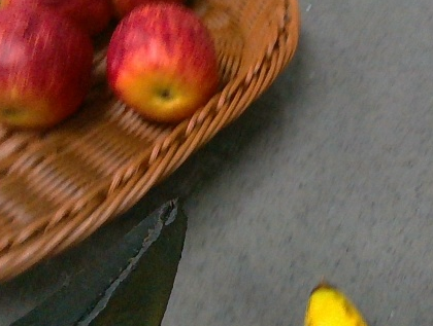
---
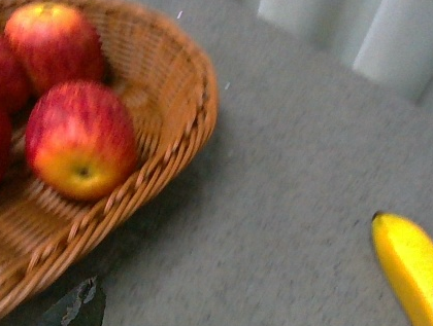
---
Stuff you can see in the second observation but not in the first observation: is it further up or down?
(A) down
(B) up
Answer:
(B)
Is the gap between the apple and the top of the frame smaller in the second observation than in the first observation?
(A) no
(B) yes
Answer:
(A)
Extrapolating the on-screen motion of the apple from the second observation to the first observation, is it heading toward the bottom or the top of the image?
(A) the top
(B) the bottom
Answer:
(A)
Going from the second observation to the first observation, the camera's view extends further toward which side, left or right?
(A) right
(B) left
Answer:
(B)
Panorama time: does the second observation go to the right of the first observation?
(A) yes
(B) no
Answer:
(A)
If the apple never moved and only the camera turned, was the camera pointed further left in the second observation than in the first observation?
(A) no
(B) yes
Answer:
(A)
